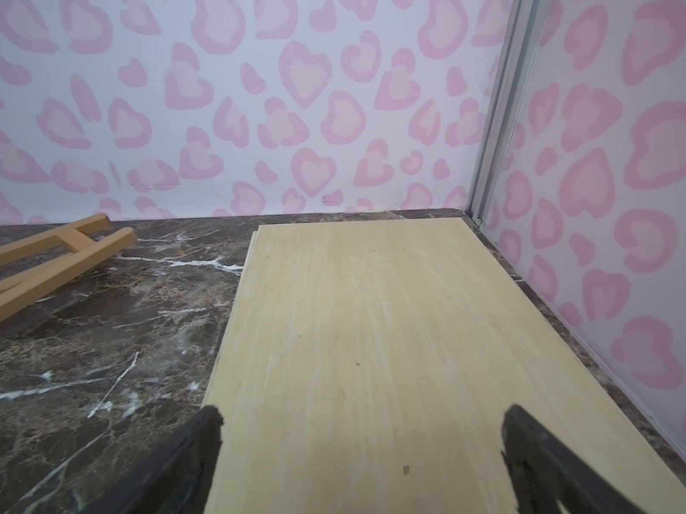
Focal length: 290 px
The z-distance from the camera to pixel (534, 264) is forty-one centimetres.
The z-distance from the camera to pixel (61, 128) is forty-three centimetres.
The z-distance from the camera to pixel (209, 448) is nine centimetres.
